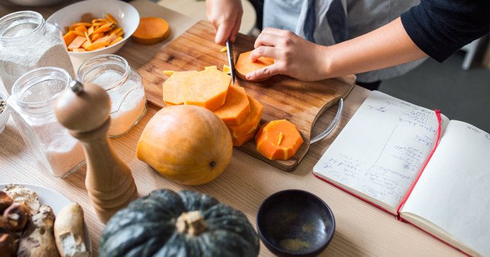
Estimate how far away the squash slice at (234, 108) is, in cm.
91.7
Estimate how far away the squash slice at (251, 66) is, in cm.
112.5
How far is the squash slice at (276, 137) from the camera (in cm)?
91.7
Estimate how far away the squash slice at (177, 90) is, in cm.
98.2
